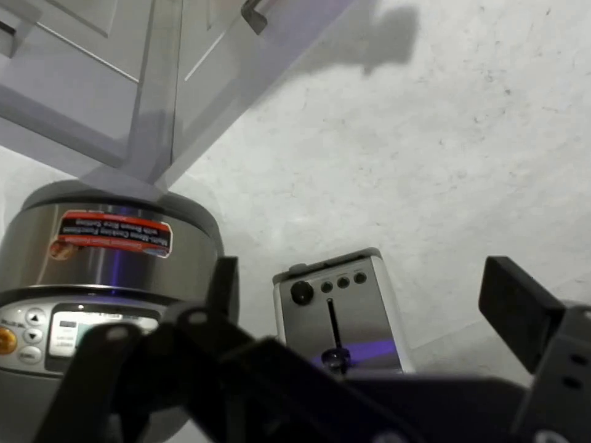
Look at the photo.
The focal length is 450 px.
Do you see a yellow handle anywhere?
no

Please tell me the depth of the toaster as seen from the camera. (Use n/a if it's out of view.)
0.565 m

